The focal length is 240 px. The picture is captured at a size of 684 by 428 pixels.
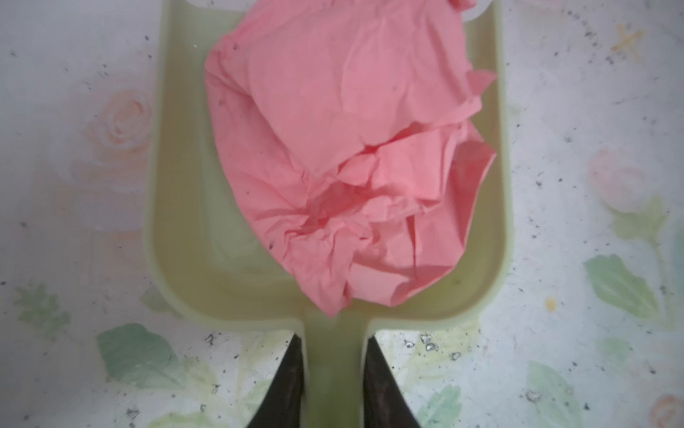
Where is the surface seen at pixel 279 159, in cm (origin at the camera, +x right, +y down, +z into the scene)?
(-1.7, -1.4, 7.5)

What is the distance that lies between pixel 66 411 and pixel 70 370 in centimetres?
2.0

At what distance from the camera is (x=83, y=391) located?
133 mm

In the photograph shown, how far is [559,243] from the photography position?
149 millimetres

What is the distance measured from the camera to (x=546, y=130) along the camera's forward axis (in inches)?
6.09

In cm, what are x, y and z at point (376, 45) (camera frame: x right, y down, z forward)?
(1.2, -4.1, 6.5)

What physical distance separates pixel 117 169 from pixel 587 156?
0.292 metres

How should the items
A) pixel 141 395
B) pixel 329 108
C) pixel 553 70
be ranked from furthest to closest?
pixel 553 70 > pixel 141 395 > pixel 329 108

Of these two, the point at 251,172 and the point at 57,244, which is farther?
the point at 57,244

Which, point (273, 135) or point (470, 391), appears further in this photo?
point (470, 391)

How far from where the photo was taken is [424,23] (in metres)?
0.065

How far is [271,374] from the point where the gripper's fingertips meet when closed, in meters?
0.068

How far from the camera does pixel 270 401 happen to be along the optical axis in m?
0.066

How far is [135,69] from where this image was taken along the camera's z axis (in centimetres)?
14.8

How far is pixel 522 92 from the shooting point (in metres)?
0.156

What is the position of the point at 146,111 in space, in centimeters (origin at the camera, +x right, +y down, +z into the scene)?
(-11.4, -5.4, 14.6)

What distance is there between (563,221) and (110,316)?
0.905 feet

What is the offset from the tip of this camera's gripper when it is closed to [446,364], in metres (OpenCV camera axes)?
(0.068, 0.036, 0.048)

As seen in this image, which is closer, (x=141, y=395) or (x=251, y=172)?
(x=251, y=172)

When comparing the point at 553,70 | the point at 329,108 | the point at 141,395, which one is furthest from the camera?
the point at 553,70

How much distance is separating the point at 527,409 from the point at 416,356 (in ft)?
0.237

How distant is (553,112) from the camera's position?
0.156 meters

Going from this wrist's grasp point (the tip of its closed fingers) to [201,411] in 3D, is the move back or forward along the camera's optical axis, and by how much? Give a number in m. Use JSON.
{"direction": "forward", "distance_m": 0.041}

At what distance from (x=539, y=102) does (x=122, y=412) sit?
11.99 inches

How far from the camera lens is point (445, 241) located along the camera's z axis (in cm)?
8.0

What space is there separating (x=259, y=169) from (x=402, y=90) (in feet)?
0.156

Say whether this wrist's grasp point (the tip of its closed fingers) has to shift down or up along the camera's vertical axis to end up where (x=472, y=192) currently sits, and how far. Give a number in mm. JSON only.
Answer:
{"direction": "up", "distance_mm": 55}
